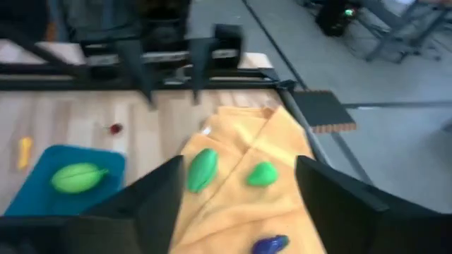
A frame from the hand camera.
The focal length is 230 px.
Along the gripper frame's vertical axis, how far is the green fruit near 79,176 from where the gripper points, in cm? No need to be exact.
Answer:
down 15 cm
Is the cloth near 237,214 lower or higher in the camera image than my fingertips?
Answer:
lower
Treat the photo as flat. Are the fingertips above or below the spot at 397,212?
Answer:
above
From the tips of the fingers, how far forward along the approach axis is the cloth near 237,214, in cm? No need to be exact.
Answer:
23 cm
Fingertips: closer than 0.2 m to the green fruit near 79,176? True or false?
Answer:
false
